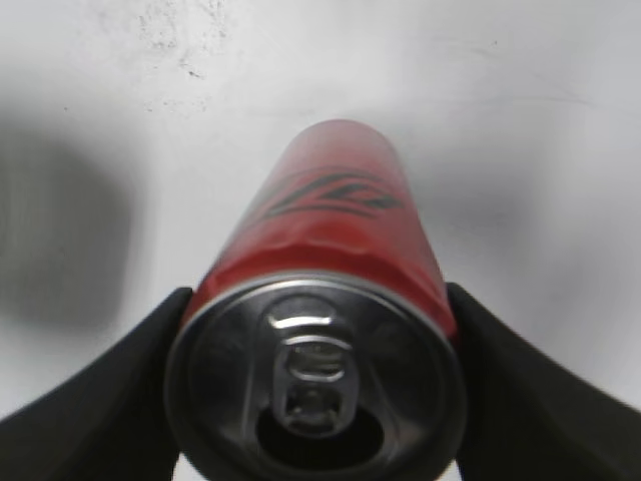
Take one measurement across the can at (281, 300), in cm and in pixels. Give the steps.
Real size ≈ 4.8 cm
Edge pixels: (191, 300), (447, 300)
Size in pixels = 447 - 191 = 256 px
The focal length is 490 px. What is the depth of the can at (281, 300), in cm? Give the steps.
Depth = focal length * real size / size in pixels = 490 * 4.8 / 256 = 9.2 cm
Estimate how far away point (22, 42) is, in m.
0.24
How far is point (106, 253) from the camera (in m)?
0.28
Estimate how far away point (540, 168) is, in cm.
26.1
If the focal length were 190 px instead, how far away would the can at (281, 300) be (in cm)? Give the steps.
Depth = focal length * real size / size in pixels = 190 * 4.8 / 256 = 3.6 cm
